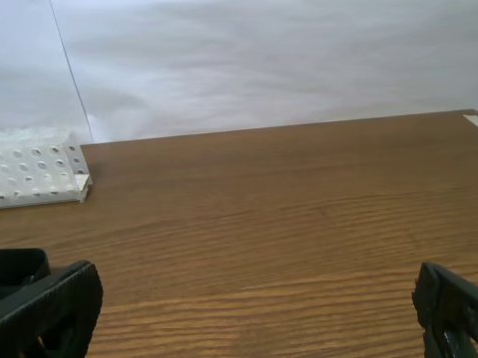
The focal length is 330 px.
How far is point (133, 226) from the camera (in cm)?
39.6
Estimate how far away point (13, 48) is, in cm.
50.8
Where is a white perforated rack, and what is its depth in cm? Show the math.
Location: (9, 168)
Endpoints: (8, 129), (16, 205)
Size in the image = √((16 − 8)² + (205 − 129)²) = 76 px
True size ≈ 10.2 cm
Depth = focal length × true size / size in the image = 330 × 10.2 / 76 = 44.3 cm
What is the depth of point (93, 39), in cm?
52.0
